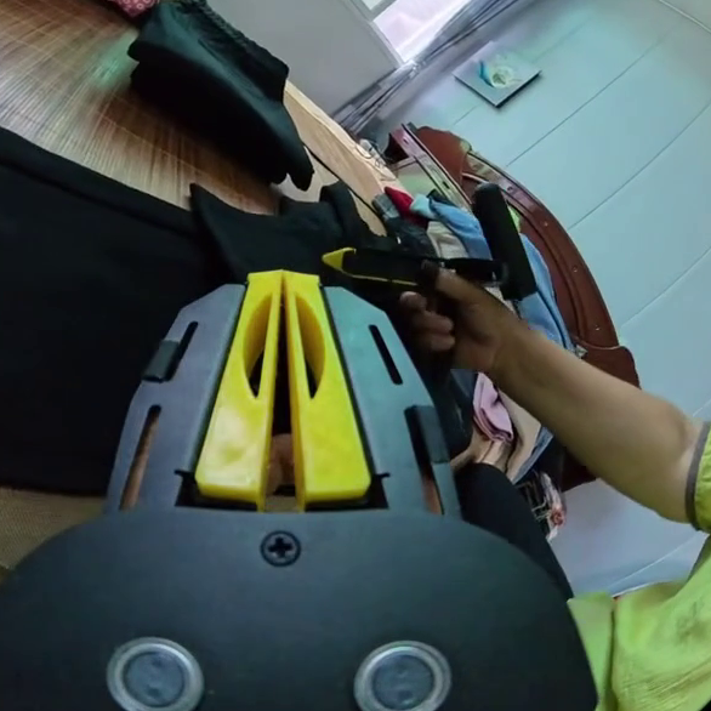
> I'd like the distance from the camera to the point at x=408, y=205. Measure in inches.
65.9 in
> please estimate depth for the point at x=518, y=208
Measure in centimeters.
270.0 cm
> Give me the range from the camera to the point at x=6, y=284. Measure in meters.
0.155 m
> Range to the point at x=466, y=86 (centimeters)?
321.0 cm
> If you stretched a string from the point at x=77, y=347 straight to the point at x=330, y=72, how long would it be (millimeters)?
4109 mm
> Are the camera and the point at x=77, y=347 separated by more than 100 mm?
Yep
